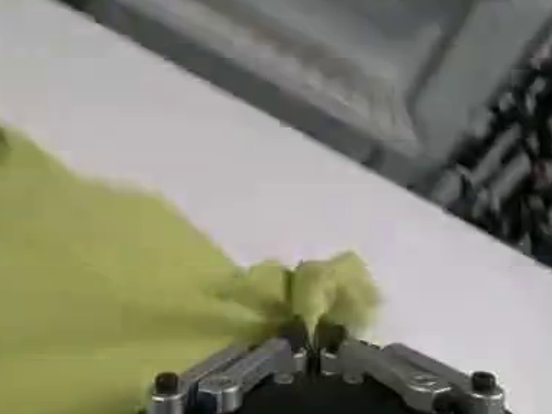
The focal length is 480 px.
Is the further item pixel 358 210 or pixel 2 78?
pixel 358 210

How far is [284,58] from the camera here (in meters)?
1.049

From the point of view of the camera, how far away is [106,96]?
1.377 ft

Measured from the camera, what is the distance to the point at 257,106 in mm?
1351

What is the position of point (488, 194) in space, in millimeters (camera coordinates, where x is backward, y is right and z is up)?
(-1156, 519, 30)

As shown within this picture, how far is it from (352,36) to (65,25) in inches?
37.16

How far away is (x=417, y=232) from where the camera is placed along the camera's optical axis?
20.04 inches

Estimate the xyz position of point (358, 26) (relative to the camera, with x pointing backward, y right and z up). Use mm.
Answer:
(-1281, 222, 481)

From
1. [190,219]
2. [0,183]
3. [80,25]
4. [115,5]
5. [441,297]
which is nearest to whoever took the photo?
[0,183]

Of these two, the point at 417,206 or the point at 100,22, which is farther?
the point at 100,22

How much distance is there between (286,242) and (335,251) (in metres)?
0.050

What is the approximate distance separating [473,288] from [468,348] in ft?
0.336

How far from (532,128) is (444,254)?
2.606 ft

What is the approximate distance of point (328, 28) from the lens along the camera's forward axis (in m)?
1.289

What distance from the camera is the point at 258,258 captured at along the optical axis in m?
0.340

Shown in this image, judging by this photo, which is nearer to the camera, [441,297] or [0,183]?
[0,183]

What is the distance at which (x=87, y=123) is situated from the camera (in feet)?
1.218

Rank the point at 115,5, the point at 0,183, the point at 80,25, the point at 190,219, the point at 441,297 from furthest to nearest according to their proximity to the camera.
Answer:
the point at 115,5 → the point at 80,25 → the point at 441,297 → the point at 190,219 → the point at 0,183

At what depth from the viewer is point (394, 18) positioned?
1.263m

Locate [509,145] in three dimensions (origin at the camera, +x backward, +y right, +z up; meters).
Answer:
(-1.141, 0.561, 0.148)

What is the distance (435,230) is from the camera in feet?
1.751

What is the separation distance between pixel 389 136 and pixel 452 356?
69.8 centimetres

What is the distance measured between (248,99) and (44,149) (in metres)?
1.058
